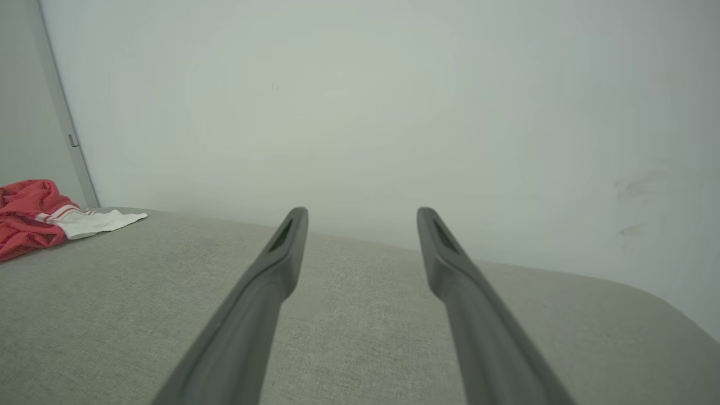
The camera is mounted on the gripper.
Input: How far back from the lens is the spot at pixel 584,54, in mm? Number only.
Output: 454
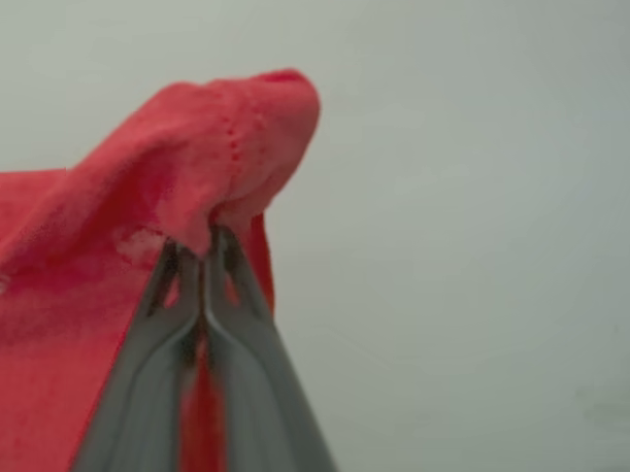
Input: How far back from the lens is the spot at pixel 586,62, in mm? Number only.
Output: 498
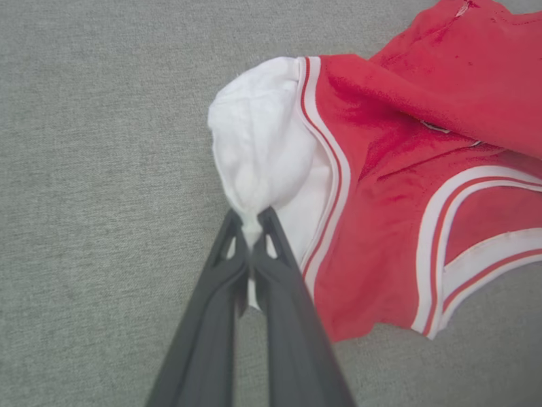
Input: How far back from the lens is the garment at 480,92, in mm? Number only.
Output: 255
